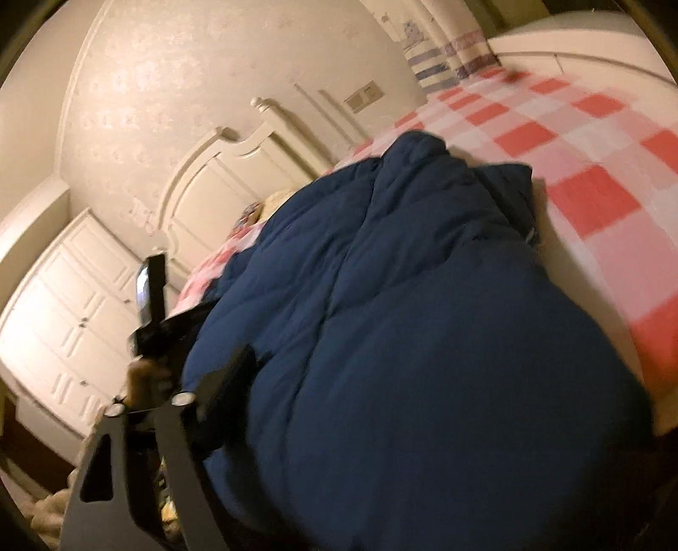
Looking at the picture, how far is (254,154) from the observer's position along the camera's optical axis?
1.195 metres

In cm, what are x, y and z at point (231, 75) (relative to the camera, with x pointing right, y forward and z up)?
(-54.1, 91.1, 101.3)

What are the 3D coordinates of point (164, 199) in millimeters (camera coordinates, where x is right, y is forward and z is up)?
(-1183, 1399, 541)

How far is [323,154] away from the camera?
1.211 m

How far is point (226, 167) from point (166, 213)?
2.158 ft

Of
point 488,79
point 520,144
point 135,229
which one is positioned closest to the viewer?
point 520,144

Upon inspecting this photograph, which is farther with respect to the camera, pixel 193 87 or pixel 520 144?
pixel 193 87

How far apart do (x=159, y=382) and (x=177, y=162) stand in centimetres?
158.0

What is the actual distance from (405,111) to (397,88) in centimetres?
11.7

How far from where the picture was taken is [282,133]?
3.592 ft

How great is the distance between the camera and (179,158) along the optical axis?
1257mm

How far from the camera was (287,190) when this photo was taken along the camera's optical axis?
130.9cm

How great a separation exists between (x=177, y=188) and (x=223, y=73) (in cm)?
77.7

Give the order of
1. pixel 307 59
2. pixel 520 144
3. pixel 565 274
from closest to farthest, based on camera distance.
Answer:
pixel 565 274 → pixel 520 144 → pixel 307 59

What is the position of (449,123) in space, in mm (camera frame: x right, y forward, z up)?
(157, 306, 227)

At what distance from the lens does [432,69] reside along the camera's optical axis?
0.623 meters

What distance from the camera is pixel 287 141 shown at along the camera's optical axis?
113.3 centimetres

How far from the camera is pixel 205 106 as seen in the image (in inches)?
40.49

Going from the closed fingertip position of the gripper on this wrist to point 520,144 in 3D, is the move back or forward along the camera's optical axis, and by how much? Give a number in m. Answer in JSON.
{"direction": "forward", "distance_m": 0.044}

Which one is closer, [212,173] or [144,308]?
[144,308]

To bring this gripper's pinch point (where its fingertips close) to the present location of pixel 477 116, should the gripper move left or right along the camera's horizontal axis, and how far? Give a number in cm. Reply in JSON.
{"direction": "right", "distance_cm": 18.0}

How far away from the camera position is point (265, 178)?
1298mm

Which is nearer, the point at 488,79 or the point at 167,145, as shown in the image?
the point at 488,79

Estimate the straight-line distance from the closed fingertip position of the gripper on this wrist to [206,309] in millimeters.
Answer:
212

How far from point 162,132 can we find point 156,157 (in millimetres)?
190

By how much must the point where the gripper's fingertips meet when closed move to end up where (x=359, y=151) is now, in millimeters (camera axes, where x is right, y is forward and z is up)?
(40, 388, 315)

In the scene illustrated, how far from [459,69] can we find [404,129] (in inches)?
9.27
